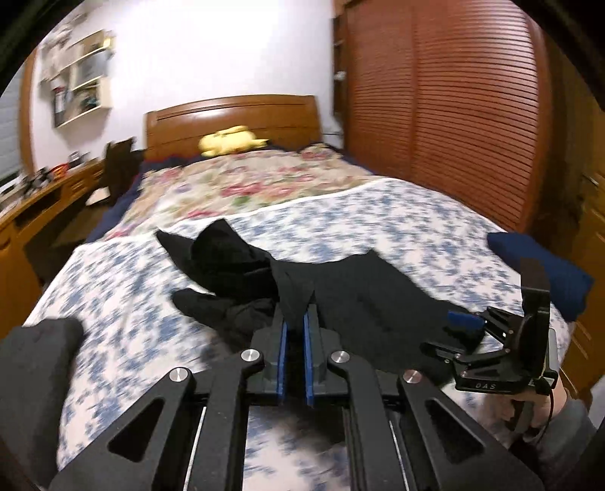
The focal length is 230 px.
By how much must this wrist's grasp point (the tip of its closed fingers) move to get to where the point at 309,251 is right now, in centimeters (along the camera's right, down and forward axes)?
(3.2, -4.1, 42.8)

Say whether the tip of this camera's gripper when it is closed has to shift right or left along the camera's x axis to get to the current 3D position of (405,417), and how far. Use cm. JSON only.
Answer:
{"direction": "right", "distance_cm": 3.7}

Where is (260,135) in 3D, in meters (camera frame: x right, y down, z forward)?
(-0.280, -0.928, 1.658)

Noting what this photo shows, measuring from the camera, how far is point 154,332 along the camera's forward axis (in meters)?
0.335

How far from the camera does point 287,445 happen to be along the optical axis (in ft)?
0.636

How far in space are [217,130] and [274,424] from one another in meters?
1.852

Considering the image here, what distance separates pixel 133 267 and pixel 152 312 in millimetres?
197

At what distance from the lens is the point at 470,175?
0.731 metres

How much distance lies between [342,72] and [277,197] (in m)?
1.334

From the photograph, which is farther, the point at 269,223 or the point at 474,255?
the point at 269,223

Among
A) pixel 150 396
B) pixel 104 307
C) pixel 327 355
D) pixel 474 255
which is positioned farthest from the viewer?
pixel 474 255

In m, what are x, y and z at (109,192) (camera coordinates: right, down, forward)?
(-1.041, -0.345, 0.961)

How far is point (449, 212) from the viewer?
0.658 m

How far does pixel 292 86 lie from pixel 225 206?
4.764 feet

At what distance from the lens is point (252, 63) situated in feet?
4.572

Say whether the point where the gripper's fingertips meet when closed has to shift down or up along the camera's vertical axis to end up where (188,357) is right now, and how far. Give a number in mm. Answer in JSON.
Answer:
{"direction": "down", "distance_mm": 121}

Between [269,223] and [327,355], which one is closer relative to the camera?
[327,355]

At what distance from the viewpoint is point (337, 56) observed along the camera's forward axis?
4.667ft

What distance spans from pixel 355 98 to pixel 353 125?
8.41 inches

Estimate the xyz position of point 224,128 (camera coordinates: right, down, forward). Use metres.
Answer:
(-0.551, -0.969, 1.558)

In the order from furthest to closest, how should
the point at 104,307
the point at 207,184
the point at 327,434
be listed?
the point at 207,184 > the point at 104,307 > the point at 327,434

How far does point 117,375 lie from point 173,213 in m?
0.661

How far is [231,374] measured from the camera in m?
0.071

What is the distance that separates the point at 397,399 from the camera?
6.6 cm

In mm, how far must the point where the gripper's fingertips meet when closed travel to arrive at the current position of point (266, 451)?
193

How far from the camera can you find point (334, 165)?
129.4 centimetres
